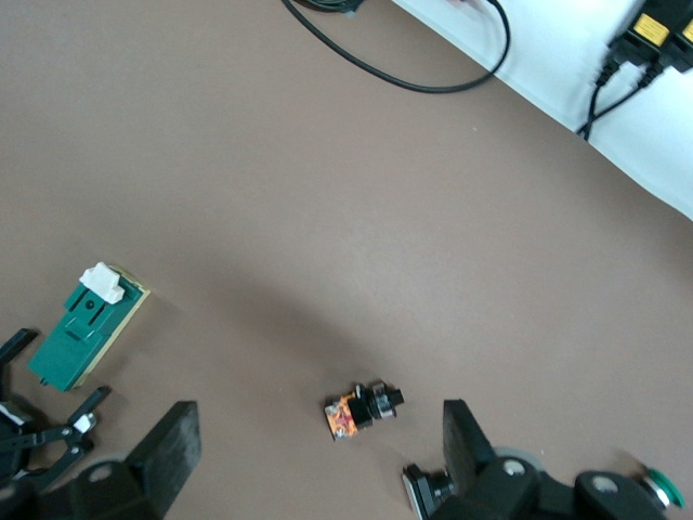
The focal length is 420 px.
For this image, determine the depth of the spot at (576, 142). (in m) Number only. 0.447
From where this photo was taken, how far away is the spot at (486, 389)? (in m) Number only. 0.436
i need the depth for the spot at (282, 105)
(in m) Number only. 0.440
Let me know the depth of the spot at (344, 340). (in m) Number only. 0.434
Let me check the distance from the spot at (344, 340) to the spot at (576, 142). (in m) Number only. 0.326
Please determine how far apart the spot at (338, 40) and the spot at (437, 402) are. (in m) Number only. 0.396
